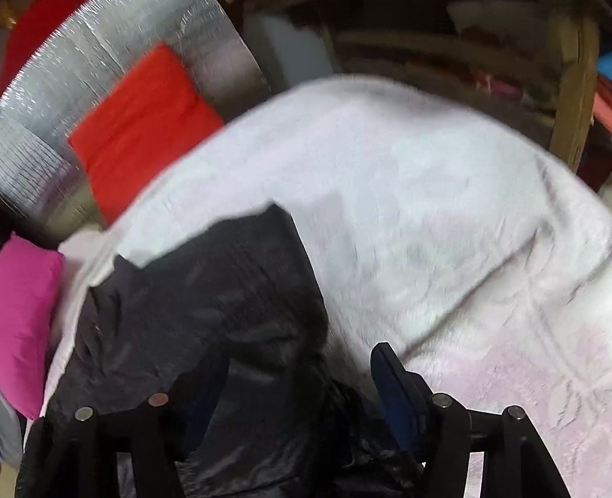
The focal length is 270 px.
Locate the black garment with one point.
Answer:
[204, 298]

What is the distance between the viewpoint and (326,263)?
22.6 cm

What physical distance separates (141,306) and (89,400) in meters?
0.147

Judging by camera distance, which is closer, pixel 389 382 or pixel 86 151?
pixel 389 382

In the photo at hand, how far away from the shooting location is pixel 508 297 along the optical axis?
0.152 m

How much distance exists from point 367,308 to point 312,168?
0.594ft

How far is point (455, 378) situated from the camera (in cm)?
13.9

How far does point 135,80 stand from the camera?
0.518m

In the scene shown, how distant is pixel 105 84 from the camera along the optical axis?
1.701ft

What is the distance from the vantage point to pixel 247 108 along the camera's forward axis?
757 millimetres

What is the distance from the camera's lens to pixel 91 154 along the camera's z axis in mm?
555

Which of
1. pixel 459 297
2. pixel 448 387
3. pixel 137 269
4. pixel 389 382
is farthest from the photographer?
pixel 137 269

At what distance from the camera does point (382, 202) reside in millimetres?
240

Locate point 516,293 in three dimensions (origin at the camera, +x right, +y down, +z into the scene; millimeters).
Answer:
(151, 28, 151)

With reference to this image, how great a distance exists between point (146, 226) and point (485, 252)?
470 mm

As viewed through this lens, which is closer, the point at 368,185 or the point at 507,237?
the point at 507,237

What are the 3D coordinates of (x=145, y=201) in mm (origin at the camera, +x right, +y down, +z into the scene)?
(-313, -99, 465)

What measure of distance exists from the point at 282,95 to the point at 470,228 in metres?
0.454
